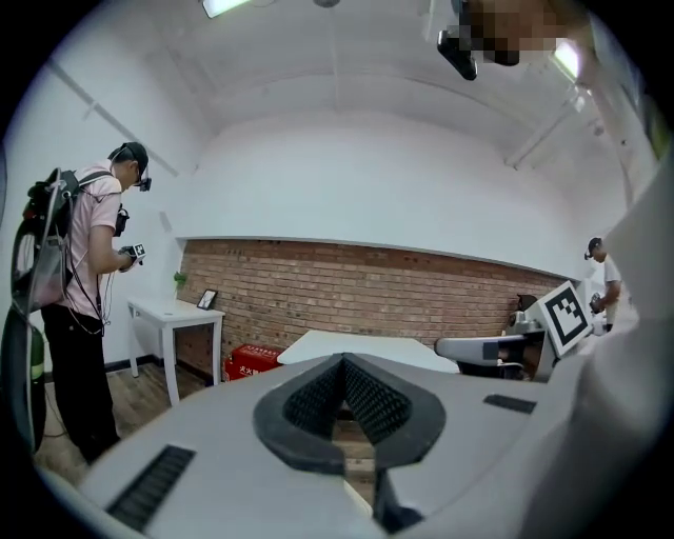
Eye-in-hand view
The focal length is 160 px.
From the lens, the spot at pixel (288, 319) is about 1.20 m away.
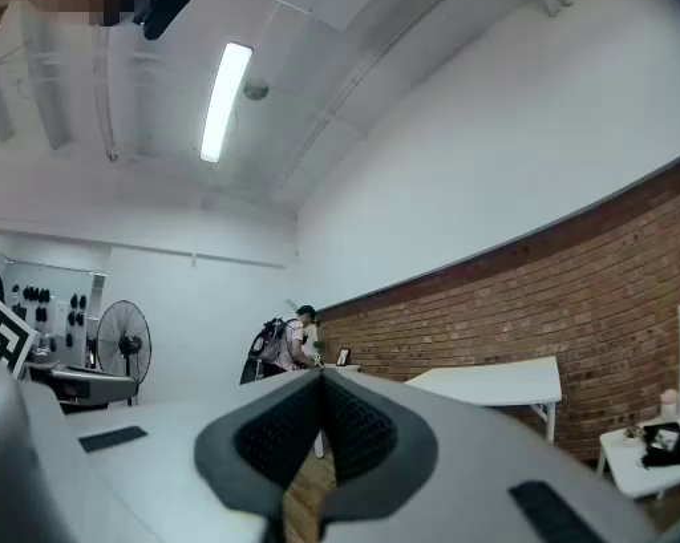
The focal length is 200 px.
From the lens, the spot at pixel (205, 231) is about 2.21 m away.
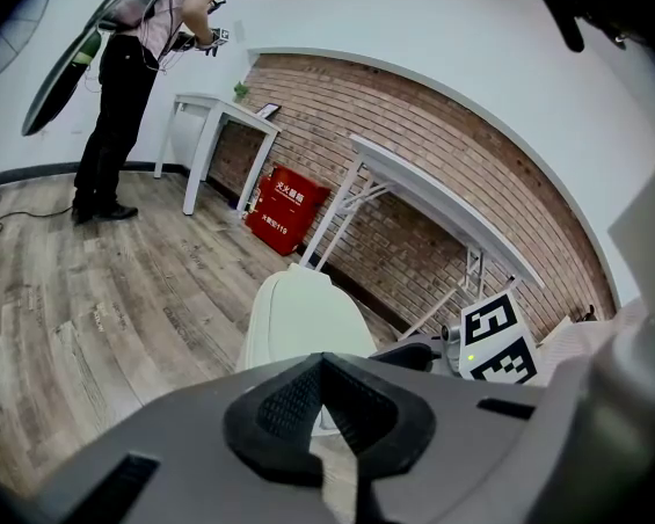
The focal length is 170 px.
From the lens, the spot at pixel (337, 122) is about 1.00 m away.
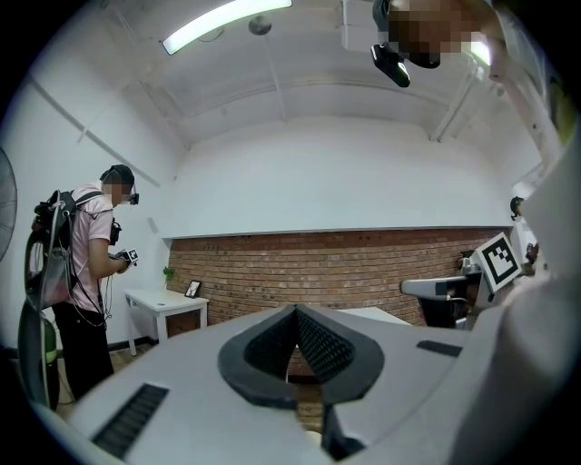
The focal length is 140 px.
From the lens, the spot at pixel (181, 232) is about 1.36 m away.
